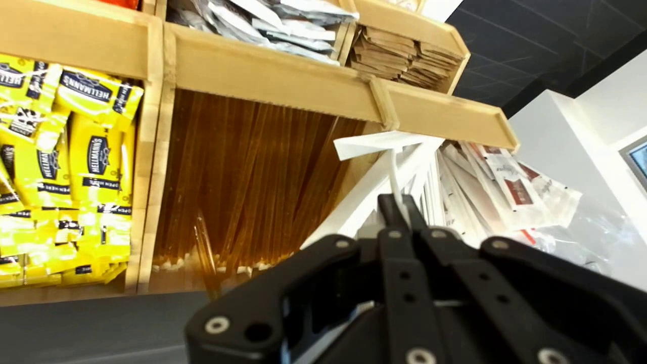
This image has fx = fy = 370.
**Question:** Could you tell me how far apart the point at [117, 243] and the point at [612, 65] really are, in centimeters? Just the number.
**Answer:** 253.8

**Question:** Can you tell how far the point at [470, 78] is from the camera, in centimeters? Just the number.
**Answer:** 196.8

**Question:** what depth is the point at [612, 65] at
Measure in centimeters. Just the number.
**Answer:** 201.3

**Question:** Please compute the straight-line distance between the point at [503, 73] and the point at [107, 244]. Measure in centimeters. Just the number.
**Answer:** 214.1

